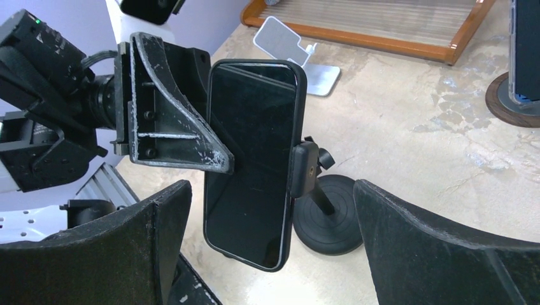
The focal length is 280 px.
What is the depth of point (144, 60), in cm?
19.7
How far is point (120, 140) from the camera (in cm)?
21.7
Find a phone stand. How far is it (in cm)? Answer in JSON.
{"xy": [325, 219], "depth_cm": 37.5}
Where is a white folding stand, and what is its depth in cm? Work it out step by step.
Position in the image: (276, 39)
Edge pixels: (263, 23), (332, 87)
Apparent size = √((332 - 263)² + (87 - 23)²) = 94 px
True size ≈ 16.0 cm
Distance from the camera = focal length · true size / apparent size = 280 · 16.0 / 94 = 47.7 cm
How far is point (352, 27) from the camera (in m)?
0.55
